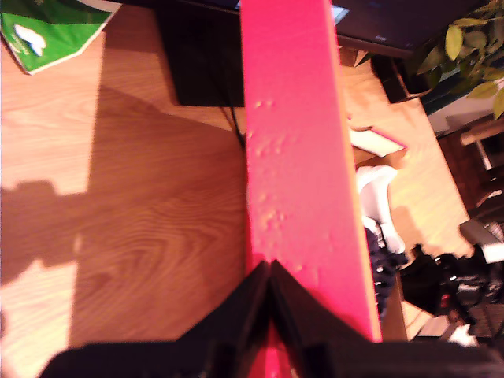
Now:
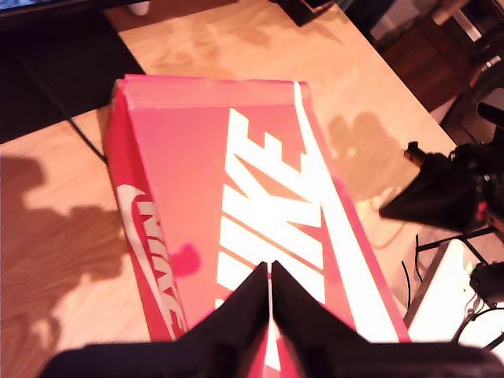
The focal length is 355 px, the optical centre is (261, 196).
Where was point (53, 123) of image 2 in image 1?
[219, 105]
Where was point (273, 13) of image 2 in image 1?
[375, 86]
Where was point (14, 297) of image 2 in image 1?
[162, 224]
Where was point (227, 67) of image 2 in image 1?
hidden
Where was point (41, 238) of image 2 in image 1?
[190, 187]
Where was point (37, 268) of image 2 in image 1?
[182, 209]
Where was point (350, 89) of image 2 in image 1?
[415, 166]
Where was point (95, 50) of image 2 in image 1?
hidden
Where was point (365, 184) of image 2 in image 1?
[411, 246]
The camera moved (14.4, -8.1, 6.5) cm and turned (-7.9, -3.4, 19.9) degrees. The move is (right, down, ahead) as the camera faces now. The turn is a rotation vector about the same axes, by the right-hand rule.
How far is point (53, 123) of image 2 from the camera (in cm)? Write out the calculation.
Same point in image 1: (219, 105)
Lens distortion: small
With the camera's turn undone = (219, 105) rotated by (7.9, 3.4, -19.9) degrees = (200, 70)
Shift in x = 200 - 53 = 147 px
Pixels from centre = 200 - 261 = -61 px
Depth = (focal length * move right - pixels from centre * move ahead) / shift = (355 * 14.4 - (-61) * 6.5) / 147 = (5112 - (-396.5)) / 147 = 5508.5 / 147 = 37.5 cm
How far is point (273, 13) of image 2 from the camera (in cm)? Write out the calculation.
Same point in image 1: (375, 86)
Lens distortion: small
With the camera's turn undone = (375, 86) rotated by (7.9, 3.4, -19.9) degrees = (349, -12)
Shift in x = 349 - 273 = 76 px
Pixels from centre = 349 - 261 = 88 px
Depth = (focal length * move right - pixels from centre * move ahead) / shift = (355 * 14.4 - 88 * 6.5) / 76 = (5112 - 572) / 76 = 4540 / 76 = 59.7 cm
